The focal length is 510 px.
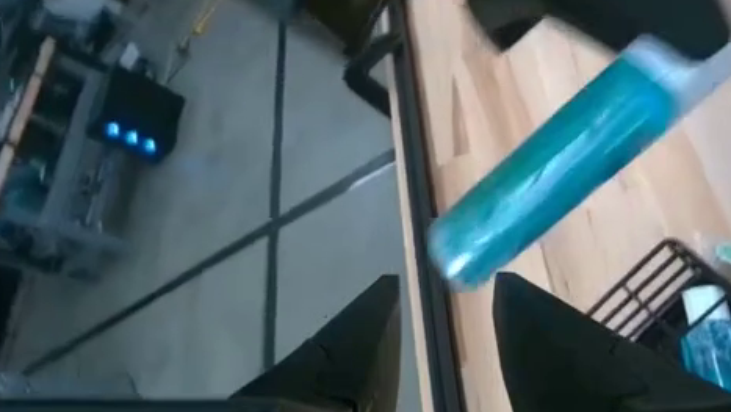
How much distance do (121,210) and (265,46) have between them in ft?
5.717

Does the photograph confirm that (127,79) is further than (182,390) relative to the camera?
Yes

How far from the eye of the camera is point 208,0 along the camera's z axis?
416.5cm

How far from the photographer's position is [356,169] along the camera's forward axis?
212.6cm

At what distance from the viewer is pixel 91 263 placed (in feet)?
12.435

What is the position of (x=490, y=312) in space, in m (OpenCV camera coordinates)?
(0.108, 0.091, 0.429)

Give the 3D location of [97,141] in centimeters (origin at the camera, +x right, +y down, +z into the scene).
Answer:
(-180.2, -43.6, 355.9)

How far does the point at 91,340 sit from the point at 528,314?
12.991 ft

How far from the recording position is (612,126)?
0.117 m

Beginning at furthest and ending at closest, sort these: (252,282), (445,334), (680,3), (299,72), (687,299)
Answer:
(299,72) → (252,282) → (445,334) → (687,299) → (680,3)

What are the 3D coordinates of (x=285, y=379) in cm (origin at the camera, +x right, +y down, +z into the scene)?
(-1.0, 2.1, 6.3)

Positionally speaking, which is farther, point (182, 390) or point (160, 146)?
point (160, 146)

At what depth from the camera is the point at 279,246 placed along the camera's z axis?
2.318m

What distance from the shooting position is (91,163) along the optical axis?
3665mm

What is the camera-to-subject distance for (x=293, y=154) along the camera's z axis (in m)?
2.519

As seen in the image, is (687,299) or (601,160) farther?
(687,299)

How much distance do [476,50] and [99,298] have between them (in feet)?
12.243

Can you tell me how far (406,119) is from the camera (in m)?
0.581

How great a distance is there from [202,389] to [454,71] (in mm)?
2200

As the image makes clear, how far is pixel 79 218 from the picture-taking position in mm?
3481

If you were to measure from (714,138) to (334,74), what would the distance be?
7.526 feet

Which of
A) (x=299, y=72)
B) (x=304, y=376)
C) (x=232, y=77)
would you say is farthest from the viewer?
(x=232, y=77)

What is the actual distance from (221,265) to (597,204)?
243.1 centimetres
